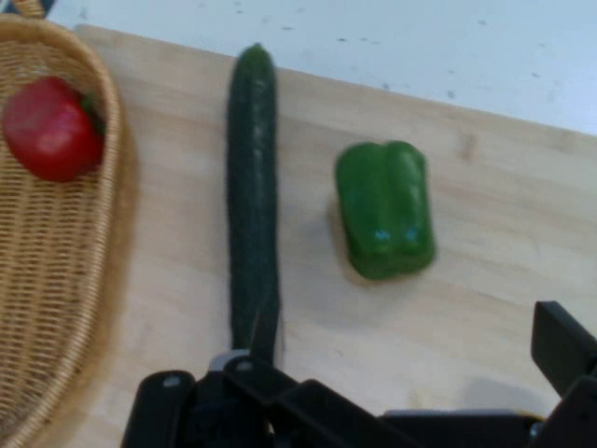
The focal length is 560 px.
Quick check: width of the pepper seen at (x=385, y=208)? About 5.5 centimeters.
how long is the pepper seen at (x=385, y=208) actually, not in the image About 8.9 centimeters.
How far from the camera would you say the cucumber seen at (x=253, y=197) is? About 40.0 centimeters.
